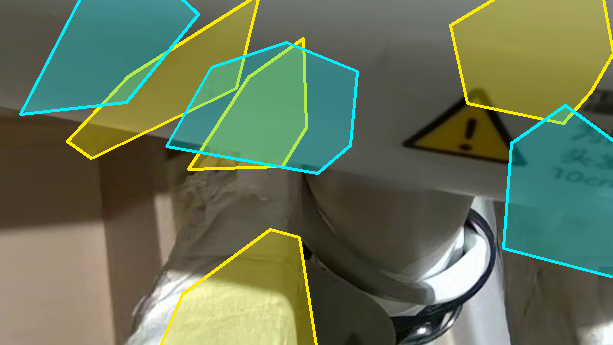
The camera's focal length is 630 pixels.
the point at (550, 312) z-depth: 92mm
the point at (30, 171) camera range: 687mm
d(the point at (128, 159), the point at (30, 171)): 106mm
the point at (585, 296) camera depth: 88mm
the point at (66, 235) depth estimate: 701mm
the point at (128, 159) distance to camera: 680mm
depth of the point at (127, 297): 665mm
